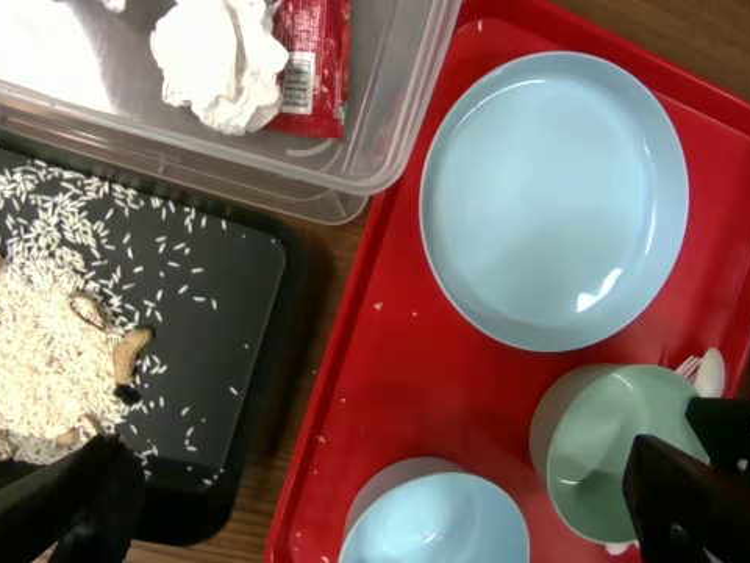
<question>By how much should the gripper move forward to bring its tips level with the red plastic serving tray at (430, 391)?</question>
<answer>0.198 m</answer>
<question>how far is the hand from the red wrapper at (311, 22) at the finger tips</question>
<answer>0.254 m</answer>
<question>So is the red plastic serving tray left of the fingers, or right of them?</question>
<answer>Right</answer>
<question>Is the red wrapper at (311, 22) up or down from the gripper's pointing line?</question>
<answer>Up</answer>
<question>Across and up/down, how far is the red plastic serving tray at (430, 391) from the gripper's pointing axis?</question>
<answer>0.031 m to the right, then 0.139 m down</answer>
